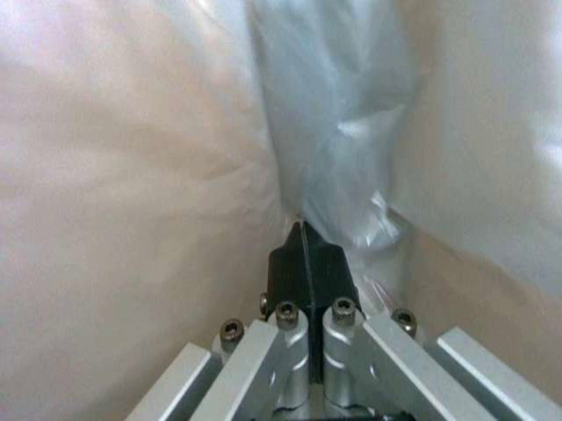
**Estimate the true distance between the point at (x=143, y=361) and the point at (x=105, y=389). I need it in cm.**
Around 4 centimeters.

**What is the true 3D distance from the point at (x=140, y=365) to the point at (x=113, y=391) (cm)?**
Looks like 3 centimeters.

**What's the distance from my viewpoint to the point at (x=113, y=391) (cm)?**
Roughly 28 centimeters from the viewpoint.

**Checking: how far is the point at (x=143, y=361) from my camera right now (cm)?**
Its depth is about 28 centimeters.

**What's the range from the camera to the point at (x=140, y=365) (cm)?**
29 centimeters or so.

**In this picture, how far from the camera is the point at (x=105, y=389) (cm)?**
27 centimeters from the camera.

